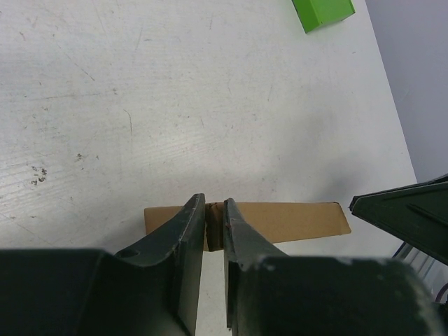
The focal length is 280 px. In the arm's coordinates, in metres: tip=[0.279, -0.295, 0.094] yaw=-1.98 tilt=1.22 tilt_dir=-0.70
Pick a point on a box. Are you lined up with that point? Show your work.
Box: pixel (294, 220)
Spot straight below the gripper: (161, 211)
Error right in the image ≈ 0.065 m
Error up in the image ≈ -0.008 m
Image right, in the arm's axes = (cos(yaw), sin(yaw)) = (cos(-1.98), sin(-1.98)) = (-0.398, -0.917)
Image up, in the arm's axes = (-sin(yaw), cos(yaw)) = (0.917, -0.398)
Move = error right · image right + error up · image up = 0.065 · (-0.398, -0.917) + (-0.008) · (0.917, -0.398) = (-0.033, -0.056) m
Target = tip + move = (0.279, -0.295) + (-0.033, -0.056) = (0.246, -0.351) m
Length of the move = √((-0.033)² + (-0.056)²) = 0.065 m
Lined up (within 0.02 m)? 0.065 ≥ 0.02, so no
